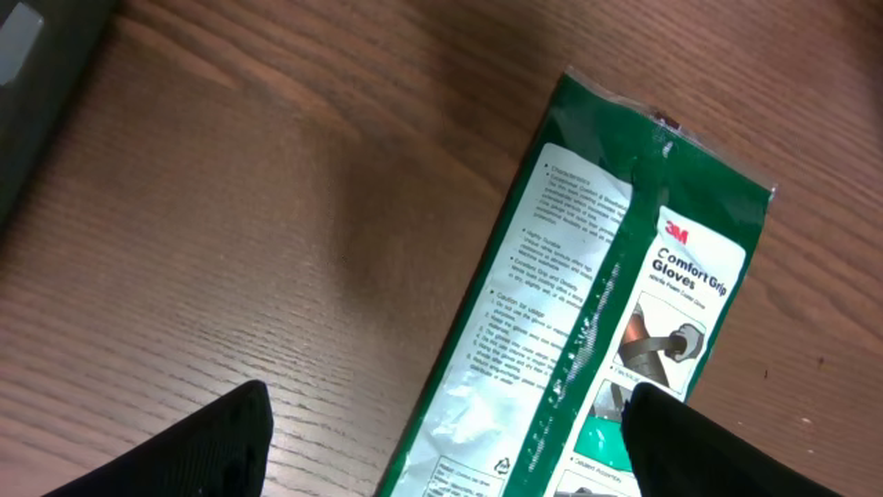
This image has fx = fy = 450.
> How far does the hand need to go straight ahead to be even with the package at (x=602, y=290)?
4.8 inches
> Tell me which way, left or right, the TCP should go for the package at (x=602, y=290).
right
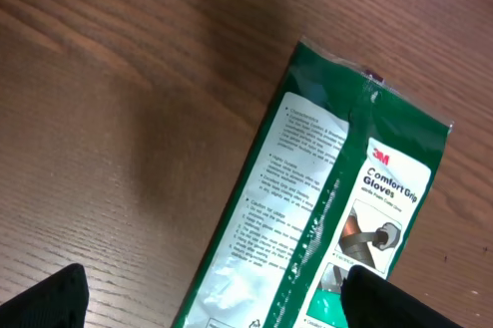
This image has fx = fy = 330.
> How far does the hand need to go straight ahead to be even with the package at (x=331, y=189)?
4.9 inches
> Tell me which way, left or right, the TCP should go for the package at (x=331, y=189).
right
